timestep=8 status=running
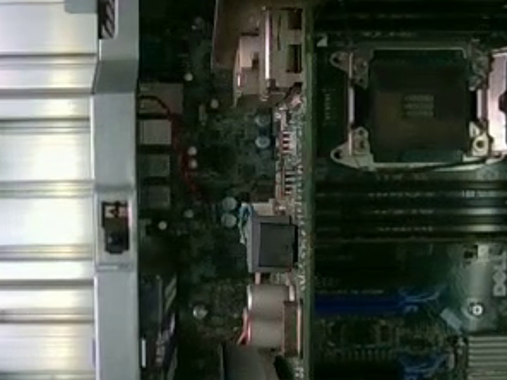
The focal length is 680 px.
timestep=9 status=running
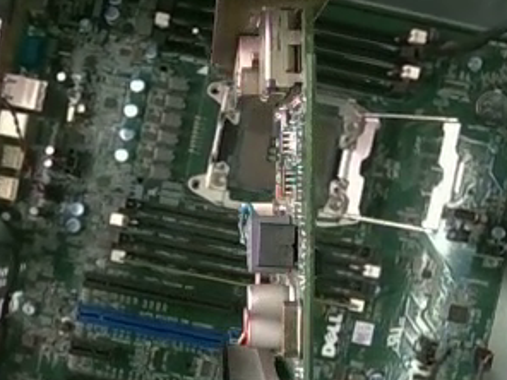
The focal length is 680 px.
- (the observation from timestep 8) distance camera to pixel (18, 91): 41.5 centimetres.
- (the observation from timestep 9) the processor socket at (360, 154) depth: 39.2 centimetres.
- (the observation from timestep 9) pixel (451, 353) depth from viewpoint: 40.2 centimetres.
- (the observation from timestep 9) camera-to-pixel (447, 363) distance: 40.2 centimetres.
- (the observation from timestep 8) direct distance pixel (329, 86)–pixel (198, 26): 8.5 centimetres.
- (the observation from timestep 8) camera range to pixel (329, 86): 40.4 centimetres.
